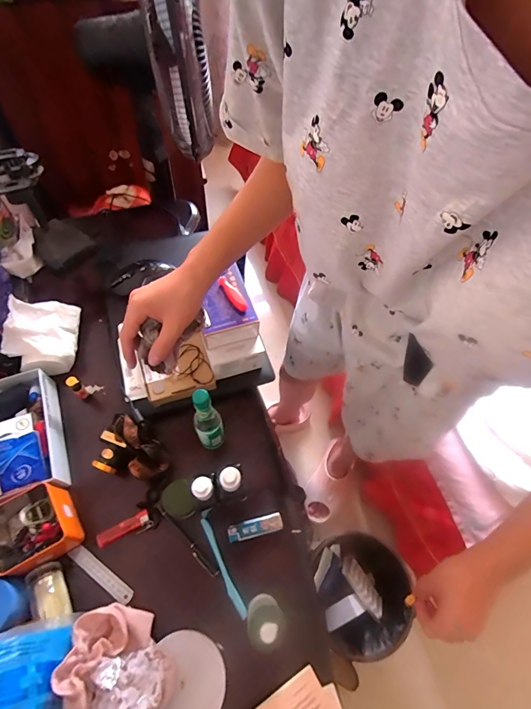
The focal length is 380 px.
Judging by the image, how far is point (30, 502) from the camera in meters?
0.56

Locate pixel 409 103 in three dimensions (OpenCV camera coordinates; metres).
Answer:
(0.090, -0.157, 0.236)

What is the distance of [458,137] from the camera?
0.612 ft

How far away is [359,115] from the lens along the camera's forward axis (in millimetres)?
247

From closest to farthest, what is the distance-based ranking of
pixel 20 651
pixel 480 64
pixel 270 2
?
pixel 480 64, pixel 270 2, pixel 20 651

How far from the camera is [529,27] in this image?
0.17 m

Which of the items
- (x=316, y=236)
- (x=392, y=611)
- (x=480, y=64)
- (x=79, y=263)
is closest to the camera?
(x=480, y=64)

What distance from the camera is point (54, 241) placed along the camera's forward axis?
799mm

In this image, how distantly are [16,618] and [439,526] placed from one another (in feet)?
2.79

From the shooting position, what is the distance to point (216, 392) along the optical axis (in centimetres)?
65.4

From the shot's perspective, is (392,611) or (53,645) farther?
(392,611)

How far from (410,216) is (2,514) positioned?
25.26 inches

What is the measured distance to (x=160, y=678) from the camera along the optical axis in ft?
1.51

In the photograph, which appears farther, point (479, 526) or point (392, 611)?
point (392, 611)

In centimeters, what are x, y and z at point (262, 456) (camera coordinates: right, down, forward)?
(-0.5, 17.2, 63.4)

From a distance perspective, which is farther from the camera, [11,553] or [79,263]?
[79,263]

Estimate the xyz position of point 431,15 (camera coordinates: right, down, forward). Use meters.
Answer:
(0.086, -0.176, 0.196)

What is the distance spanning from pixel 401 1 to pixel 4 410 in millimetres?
683

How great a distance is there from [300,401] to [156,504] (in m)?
0.62

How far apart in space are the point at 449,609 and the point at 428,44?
53.8 centimetres

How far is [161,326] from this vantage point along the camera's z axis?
44.7 cm

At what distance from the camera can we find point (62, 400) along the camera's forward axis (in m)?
0.65

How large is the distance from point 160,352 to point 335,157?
284mm
